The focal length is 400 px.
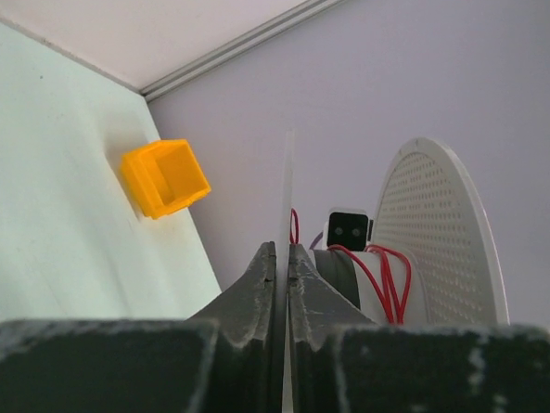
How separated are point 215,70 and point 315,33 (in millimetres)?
249

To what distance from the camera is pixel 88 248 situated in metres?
0.537

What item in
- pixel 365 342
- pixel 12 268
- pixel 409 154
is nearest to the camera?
pixel 365 342

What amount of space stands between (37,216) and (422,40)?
797 mm

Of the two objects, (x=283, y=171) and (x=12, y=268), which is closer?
(x=12, y=268)

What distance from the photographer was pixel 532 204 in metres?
0.793

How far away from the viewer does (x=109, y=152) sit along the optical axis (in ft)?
2.251

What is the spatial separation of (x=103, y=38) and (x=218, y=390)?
82.0 centimetres

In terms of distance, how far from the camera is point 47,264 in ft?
1.517

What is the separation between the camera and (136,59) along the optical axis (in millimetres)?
831

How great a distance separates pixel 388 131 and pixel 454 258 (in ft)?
2.506

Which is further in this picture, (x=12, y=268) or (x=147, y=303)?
(x=147, y=303)

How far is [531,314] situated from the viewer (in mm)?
790

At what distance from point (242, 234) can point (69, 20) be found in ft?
1.729

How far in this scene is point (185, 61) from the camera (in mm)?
921

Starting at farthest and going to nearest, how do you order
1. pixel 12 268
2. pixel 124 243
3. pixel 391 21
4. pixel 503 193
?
pixel 391 21
pixel 503 193
pixel 124 243
pixel 12 268

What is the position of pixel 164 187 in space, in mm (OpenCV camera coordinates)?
(-225, -40, 821)

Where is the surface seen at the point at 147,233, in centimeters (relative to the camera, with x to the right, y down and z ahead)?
(-21.9, 4.6, 69.1)

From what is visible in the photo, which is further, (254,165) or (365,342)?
(254,165)

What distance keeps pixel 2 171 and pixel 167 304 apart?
12.31 inches

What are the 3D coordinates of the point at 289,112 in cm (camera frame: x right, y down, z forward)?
(3.4, -21.4, 90.9)

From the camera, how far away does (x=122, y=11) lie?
0.681 meters

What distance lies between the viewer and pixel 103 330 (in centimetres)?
3.4
